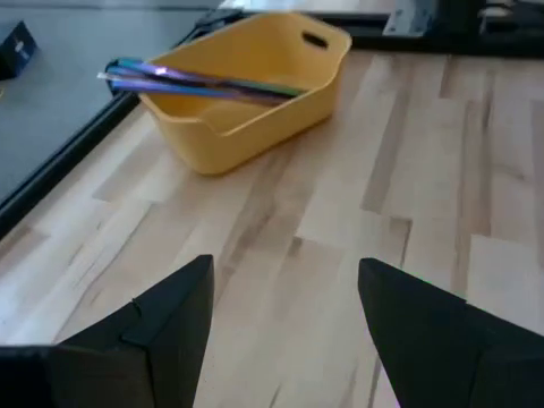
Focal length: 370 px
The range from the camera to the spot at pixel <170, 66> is four hundred three millimetres.
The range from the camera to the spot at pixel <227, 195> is three hundred fifty-two millimetres.
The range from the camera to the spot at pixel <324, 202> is three hundred thirty-three millimetres.
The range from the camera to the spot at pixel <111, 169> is three hundred ninety-nine millimetres.
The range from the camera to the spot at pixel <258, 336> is two hundred fifty-six millimetres.
